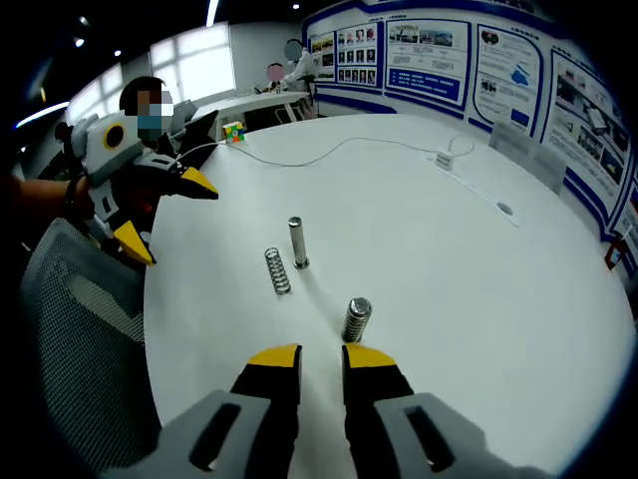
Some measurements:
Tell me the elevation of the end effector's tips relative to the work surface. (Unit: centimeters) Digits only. 3.9
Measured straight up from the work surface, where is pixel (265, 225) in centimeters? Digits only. 0.0
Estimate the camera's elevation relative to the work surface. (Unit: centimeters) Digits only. 17.3
